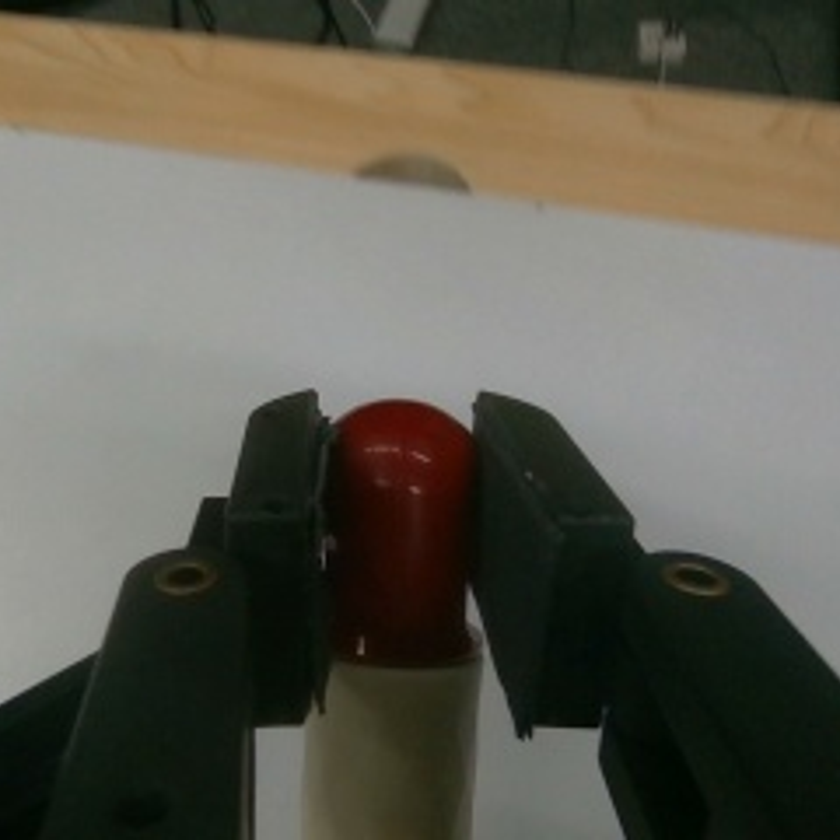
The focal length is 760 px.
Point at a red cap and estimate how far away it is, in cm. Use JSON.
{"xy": [400, 449], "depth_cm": 9.0}
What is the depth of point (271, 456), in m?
0.087
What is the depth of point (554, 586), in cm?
7.4
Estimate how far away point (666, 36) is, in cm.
131.9
